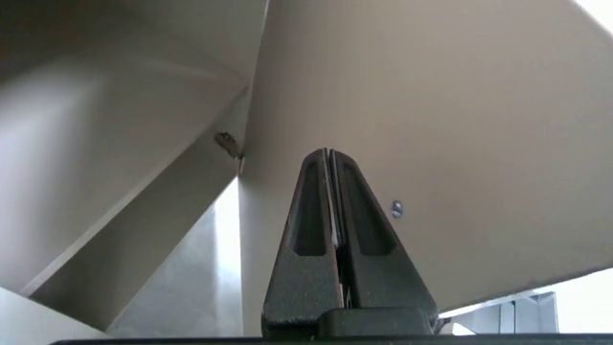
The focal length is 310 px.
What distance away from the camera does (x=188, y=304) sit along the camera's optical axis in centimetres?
68.0

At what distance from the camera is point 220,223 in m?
0.793

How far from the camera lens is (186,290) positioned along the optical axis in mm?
692

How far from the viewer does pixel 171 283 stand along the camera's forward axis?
2.256 feet

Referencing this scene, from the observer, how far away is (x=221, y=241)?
0.775 metres

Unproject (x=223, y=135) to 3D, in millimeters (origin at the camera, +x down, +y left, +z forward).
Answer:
(-82, 166, 637)

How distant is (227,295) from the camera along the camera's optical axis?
0.716 m

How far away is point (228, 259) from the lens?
29.95 inches

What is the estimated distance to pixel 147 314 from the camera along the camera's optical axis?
0.644 m

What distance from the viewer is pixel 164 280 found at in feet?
2.272
